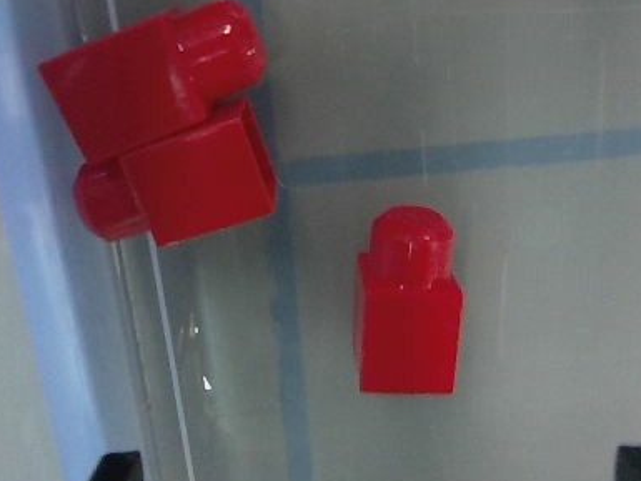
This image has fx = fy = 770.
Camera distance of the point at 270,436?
300 mm
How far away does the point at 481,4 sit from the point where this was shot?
243 mm
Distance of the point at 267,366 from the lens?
288 mm
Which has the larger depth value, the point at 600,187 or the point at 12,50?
the point at 600,187
